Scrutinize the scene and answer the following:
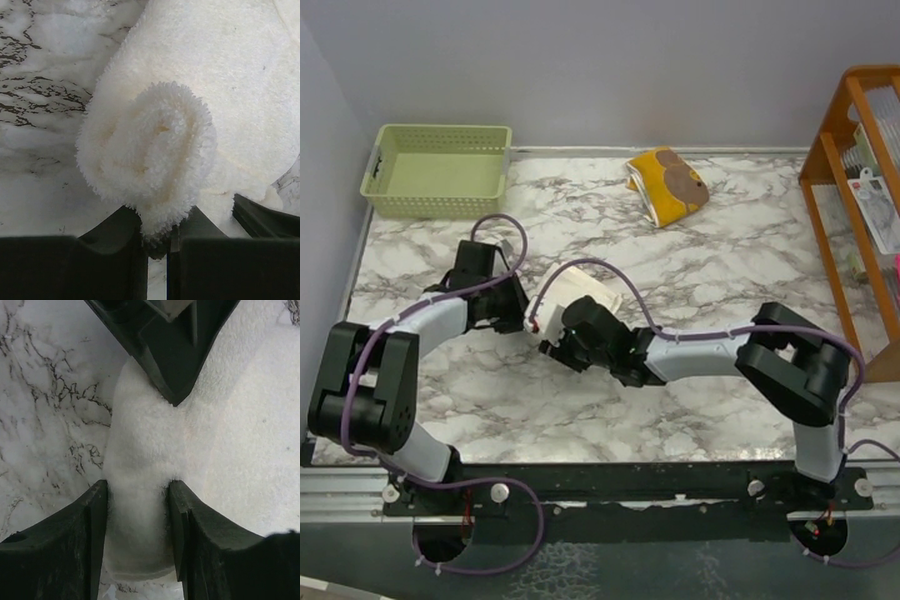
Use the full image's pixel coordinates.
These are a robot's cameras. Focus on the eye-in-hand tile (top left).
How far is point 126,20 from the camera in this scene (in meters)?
0.129

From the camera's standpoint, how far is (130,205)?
107 mm

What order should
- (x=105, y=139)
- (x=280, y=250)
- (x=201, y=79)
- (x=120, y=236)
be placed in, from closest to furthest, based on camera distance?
(x=280, y=250), (x=120, y=236), (x=105, y=139), (x=201, y=79)

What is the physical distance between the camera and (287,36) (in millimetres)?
165

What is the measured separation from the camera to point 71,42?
12.2 cm

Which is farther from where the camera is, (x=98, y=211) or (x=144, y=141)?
(x=98, y=211)

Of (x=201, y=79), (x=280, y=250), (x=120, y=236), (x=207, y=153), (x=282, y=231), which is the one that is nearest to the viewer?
(x=280, y=250)

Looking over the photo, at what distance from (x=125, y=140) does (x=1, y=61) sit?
5.6cm

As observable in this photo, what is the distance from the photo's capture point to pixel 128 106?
12.1 cm

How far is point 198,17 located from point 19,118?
95 mm

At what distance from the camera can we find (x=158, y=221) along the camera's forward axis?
0.092 m

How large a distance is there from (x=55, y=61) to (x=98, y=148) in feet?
0.134

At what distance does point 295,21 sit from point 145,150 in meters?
0.131

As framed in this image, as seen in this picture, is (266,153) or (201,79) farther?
(266,153)

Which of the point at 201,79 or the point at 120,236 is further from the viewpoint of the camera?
the point at 201,79

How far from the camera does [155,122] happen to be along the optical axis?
0.107 meters

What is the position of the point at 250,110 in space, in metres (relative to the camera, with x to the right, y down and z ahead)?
(0.063, -0.024, 0.171)

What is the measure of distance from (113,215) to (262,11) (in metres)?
0.137

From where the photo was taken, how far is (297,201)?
0.918 feet

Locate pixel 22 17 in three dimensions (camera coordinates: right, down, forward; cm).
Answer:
(-4.8, -5.0, 11.1)

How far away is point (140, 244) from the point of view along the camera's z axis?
0.223 feet

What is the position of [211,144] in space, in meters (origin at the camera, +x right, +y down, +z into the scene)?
(0.023, -0.002, 0.102)

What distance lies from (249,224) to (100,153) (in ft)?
0.342
